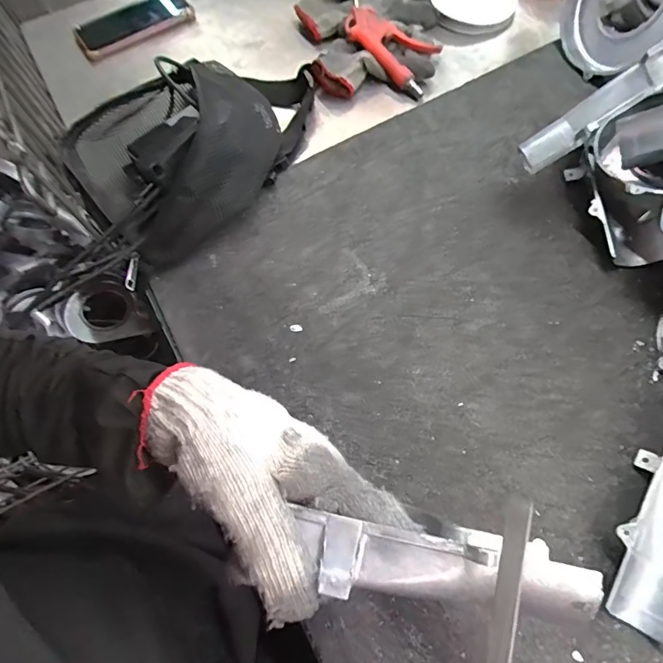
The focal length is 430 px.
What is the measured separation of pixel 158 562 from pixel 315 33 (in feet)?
2.261

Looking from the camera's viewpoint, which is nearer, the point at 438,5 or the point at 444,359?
the point at 444,359

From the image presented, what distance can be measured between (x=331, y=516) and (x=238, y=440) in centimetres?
5.7

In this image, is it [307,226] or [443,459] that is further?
[307,226]

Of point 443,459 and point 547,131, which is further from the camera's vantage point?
point 547,131

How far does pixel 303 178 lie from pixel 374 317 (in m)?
0.198

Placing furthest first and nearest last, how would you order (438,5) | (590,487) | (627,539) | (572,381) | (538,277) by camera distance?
(438,5), (538,277), (572,381), (590,487), (627,539)

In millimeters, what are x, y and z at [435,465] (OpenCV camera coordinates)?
(88, 113, 366)

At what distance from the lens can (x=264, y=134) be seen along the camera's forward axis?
50.1 centimetres

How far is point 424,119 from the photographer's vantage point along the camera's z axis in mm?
544

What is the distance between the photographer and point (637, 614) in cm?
31.0

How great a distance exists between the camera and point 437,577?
19.9cm

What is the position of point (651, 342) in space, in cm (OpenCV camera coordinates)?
(29.6, 1.0, 40.0)

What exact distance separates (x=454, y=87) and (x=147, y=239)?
16.80 inches

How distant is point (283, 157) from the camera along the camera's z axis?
1.657 ft

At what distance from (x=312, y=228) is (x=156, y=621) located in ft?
1.360

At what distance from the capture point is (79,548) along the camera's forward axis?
398 mm

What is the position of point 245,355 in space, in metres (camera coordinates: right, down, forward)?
(-0.083, 0.024, 0.418)

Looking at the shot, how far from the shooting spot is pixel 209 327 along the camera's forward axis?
1.416ft

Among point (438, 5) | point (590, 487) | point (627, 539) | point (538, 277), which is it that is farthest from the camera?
point (438, 5)

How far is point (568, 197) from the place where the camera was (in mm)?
477

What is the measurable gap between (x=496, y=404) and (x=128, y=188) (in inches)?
17.60

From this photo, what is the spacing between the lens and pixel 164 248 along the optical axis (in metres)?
0.449
